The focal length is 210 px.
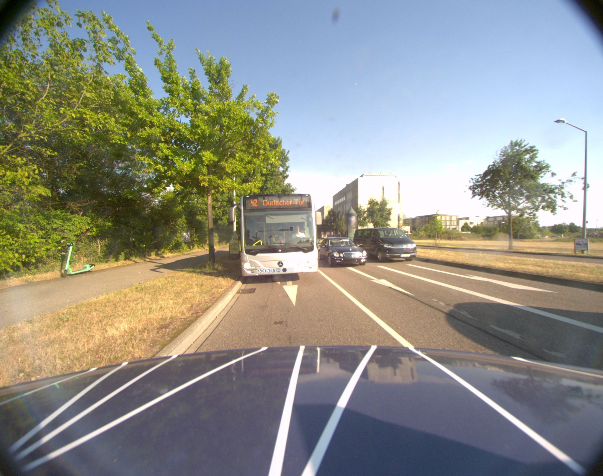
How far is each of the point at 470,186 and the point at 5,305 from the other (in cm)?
3167

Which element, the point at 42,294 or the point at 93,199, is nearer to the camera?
the point at 42,294

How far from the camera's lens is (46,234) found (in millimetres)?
7308

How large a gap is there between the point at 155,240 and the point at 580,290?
18.8m

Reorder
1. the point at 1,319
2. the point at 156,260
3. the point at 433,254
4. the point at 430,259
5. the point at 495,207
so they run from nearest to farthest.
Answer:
the point at 1,319 → the point at 430,259 → the point at 156,260 → the point at 433,254 → the point at 495,207

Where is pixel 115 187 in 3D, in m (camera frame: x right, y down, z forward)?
(-8.05, -2.27, 9.14)

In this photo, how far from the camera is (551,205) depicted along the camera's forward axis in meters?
18.3

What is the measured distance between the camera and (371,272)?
8946 mm

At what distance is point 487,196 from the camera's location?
24.3 meters

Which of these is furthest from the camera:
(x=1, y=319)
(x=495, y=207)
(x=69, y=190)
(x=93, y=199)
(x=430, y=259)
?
(x=495, y=207)

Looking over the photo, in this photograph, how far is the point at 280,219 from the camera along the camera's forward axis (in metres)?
6.94

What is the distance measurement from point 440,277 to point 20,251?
13151 millimetres

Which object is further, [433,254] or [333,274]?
[433,254]

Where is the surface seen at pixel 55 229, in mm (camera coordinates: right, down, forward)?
(-8684, -374, 7440)

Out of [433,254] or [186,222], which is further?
[186,222]

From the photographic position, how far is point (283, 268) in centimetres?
661

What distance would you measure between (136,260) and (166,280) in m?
5.92

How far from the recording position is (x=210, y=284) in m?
6.77

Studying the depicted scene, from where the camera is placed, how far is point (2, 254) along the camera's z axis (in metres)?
5.92

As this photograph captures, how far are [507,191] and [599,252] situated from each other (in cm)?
910

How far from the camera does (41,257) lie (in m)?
6.27

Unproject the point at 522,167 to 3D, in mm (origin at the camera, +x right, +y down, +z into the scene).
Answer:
(19810, -6540, 19088)

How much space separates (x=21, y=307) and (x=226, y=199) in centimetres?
1185
